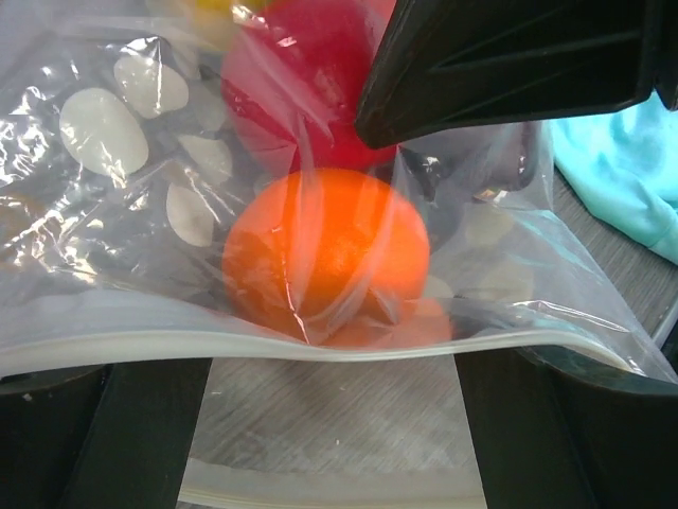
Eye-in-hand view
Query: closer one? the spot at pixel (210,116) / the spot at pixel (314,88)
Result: spot at pixel (314,88)
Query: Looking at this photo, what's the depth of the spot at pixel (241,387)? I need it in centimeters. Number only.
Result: 17.6
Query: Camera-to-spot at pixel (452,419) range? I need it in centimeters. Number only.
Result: 21.5
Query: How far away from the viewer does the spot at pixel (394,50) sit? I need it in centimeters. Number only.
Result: 11.1
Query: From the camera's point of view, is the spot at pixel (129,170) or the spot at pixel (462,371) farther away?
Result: spot at pixel (129,170)
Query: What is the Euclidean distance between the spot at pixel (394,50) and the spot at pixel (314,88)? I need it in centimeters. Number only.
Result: 4.7
